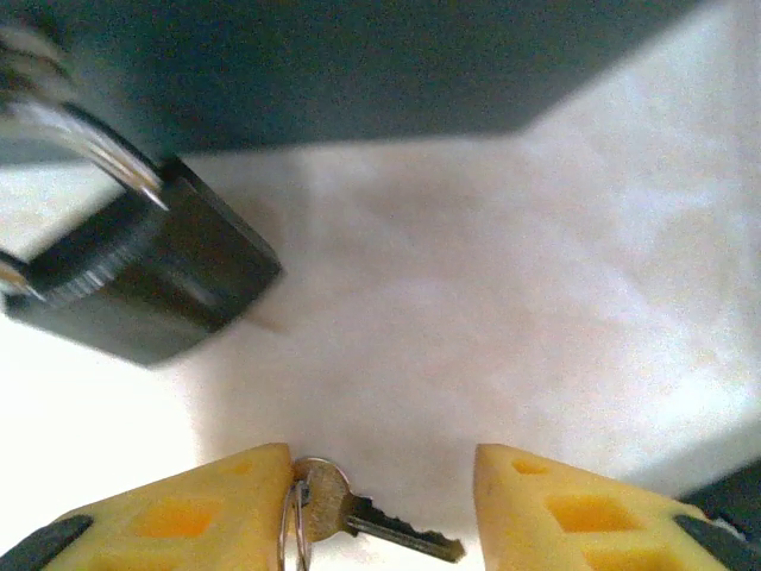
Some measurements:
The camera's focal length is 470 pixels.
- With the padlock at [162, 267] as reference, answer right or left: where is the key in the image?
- right
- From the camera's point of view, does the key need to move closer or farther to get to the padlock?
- closer
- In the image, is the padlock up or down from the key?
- up
